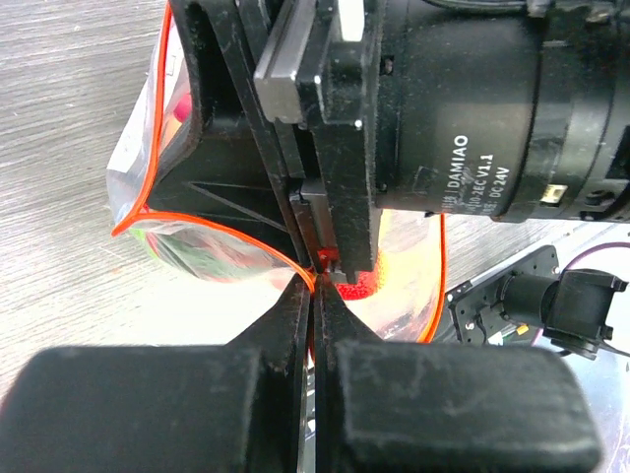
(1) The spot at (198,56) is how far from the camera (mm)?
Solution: Approximately 77 mm.
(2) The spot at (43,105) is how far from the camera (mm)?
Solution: Approximately 280 mm.
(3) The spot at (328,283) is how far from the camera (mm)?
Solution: Approximately 131 mm.
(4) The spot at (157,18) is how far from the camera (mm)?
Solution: Approximately 308 mm.
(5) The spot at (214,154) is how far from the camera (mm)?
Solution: Approximately 118 mm.
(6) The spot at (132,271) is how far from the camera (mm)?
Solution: Approximately 315 mm.
